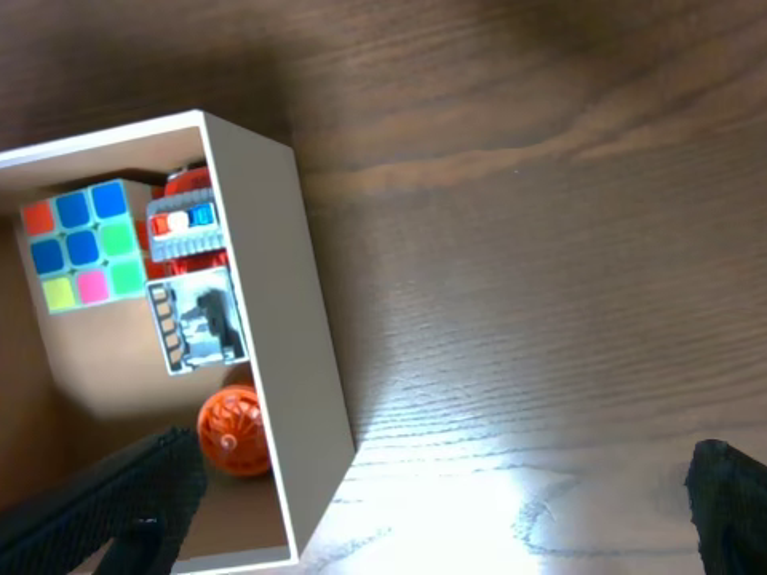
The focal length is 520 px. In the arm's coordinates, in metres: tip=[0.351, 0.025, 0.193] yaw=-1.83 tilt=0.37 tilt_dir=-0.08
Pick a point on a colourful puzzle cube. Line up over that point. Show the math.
Colourful puzzle cube: pixel (88, 254)
Spot straight below the gripper: (467, 323)
Gap right in the image ~ -0.184 m
Gap up in the image ~ 0.038 m
Image right, in the arm's axes = (cos(yaw), sin(yaw)) = (cos(-1.83), sin(-1.83)) = (-0.256, -0.967)
Image up, in the arm's axes = (-sin(yaw), cos(yaw)) = (0.967, -0.256)
Move = gap right * image right + gap up * image up = -0.184 * (-0.256, -0.967) + 0.038 * (0.967, -0.256) = (0.084, 0.168) m
Target = tip + move = (0.351, 0.025) + (0.084, 0.168) = (0.435, 0.193) m
Length of the move = sqrt(0.084**2 + 0.168**2) = 0.188 m
Lined up already (within 0.02 m)? 0.188 >= 0.02, so no
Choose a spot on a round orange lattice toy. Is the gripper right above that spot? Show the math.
Round orange lattice toy: pixel (230, 428)
Spot straight below the gripper: (467, 323)
Gap right in the image ~ -0.127 m
Gap up in the image ~ -0.055 m
Image right, in the arm's axes = (cos(yaw), sin(yaw)) = (cos(-1.83), sin(-1.83)) = (-0.256, -0.967)
Image up, in the arm's axes = (-sin(yaw), cos(yaw)) = (0.967, -0.256)
Move = gap right * image right + gap up * image up = -0.127 * (-0.256, -0.967) + (-0.055) * (0.967, -0.256) = (-0.021, 0.137) m
Target = tip + move = (0.351, 0.025) + (-0.021, 0.137) = (0.330, 0.162) m
Length of the move = sqrt((-0.021)**2 + 0.137**2) = 0.139 m
Lined up (within 0.02 m)? 0.139 >= 0.02, so no
